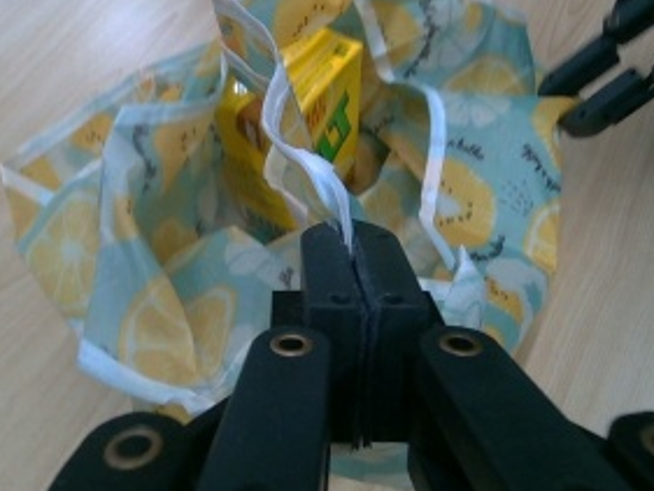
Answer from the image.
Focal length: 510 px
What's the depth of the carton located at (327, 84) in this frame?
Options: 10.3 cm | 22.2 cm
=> 22.2 cm
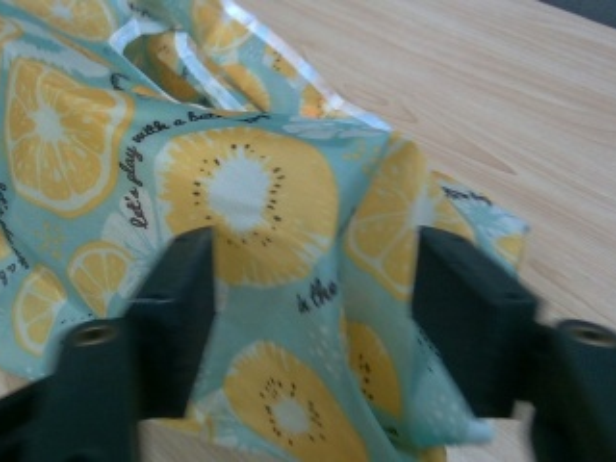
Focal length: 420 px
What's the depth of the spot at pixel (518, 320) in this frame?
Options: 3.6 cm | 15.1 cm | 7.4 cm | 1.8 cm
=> 7.4 cm
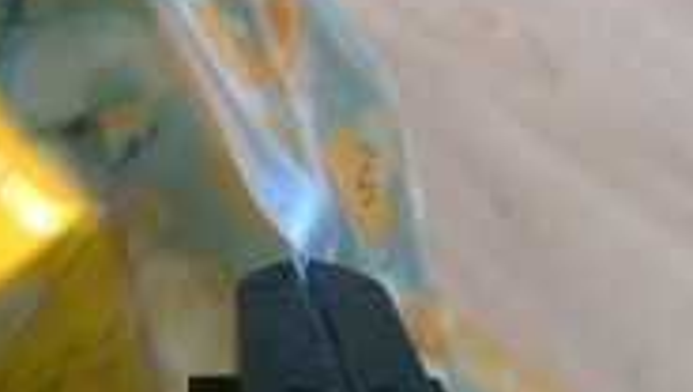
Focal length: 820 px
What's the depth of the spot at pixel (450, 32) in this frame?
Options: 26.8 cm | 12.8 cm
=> 26.8 cm
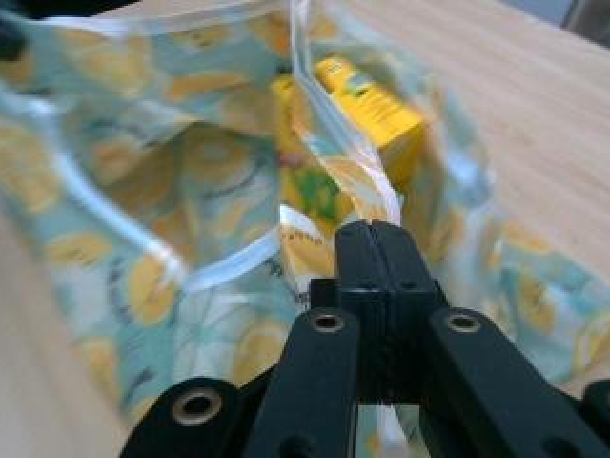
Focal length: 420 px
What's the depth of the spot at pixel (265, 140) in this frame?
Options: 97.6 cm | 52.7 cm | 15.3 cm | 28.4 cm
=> 28.4 cm
